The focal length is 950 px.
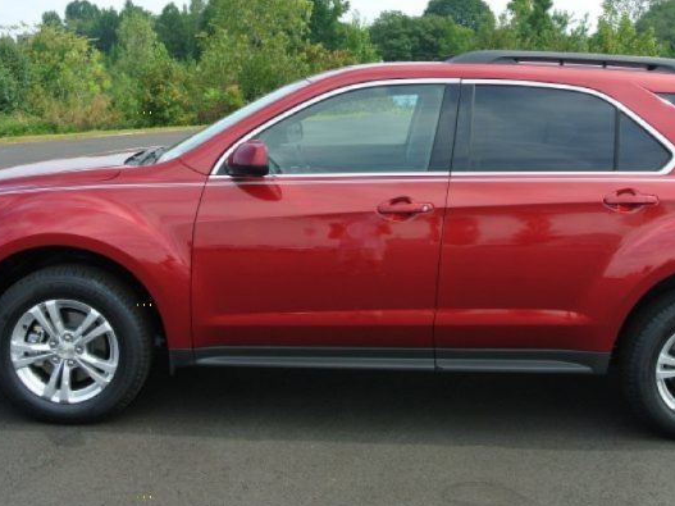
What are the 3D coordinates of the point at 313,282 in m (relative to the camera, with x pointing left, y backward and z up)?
(0.12, -4.62, -0.14)

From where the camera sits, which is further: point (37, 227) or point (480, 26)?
point (480, 26)

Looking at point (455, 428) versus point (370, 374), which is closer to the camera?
point (455, 428)

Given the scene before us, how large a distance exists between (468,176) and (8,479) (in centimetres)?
250

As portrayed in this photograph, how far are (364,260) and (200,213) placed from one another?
829 millimetres

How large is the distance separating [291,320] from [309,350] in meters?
0.18

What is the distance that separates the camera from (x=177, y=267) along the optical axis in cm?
468

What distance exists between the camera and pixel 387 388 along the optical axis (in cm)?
548

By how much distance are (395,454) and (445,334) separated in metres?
0.62

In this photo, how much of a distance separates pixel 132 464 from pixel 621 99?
2.93m

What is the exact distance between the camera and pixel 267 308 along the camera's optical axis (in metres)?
4.69

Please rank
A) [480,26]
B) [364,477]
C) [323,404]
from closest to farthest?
[364,477] < [323,404] < [480,26]

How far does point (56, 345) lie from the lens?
4.82 meters

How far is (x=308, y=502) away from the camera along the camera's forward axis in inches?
158

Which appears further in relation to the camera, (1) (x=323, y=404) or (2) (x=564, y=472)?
(1) (x=323, y=404)

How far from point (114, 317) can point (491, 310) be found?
1844 mm

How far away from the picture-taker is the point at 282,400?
5.28m

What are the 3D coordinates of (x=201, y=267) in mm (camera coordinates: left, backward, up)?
(657, -4673, -68)

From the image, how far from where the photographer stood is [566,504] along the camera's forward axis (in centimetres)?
397

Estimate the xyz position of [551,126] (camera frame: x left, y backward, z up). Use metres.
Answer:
(-1.07, -4.70, 0.63)

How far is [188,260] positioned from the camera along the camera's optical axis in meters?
4.67

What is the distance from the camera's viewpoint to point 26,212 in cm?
478

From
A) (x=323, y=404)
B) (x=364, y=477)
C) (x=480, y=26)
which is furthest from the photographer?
(x=480, y=26)
